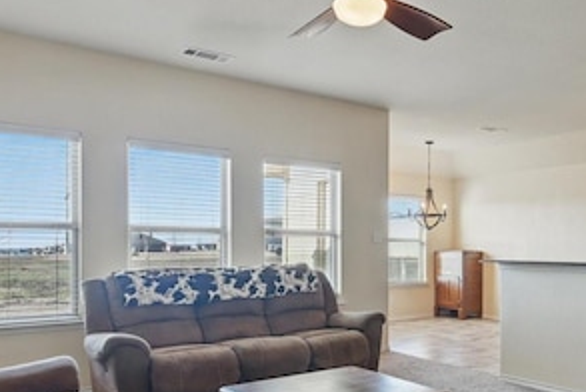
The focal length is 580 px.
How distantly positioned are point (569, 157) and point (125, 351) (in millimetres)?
6177

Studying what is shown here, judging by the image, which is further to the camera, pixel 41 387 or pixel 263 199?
pixel 263 199

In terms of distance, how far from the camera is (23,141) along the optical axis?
4.92 metres

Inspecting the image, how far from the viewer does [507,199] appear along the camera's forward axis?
8490mm

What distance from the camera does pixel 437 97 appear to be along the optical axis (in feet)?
19.1

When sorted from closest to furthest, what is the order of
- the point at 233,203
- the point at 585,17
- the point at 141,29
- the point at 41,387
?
1. the point at 41,387
2. the point at 585,17
3. the point at 141,29
4. the point at 233,203

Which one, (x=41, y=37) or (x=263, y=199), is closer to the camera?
(x=41, y=37)

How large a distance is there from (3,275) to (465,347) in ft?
14.7

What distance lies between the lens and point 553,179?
25.4 feet

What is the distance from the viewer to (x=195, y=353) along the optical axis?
4038 mm

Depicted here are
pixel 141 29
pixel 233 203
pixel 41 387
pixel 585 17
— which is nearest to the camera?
pixel 41 387

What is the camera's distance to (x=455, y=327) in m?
7.93

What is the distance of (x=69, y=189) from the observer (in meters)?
5.05

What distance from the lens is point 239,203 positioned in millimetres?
5694

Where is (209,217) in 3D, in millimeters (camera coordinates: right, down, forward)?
(-724, 214, 5616)

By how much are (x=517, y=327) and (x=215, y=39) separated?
328 cm

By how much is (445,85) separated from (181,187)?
8.44 feet

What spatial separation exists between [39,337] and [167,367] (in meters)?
1.46

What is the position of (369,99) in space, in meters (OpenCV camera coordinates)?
(0.82, -0.99, 6.12)

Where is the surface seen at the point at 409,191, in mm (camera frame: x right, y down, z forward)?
(1873, -74, 9144)

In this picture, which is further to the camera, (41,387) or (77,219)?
(77,219)

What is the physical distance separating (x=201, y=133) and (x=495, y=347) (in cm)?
392

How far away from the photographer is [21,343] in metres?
4.74
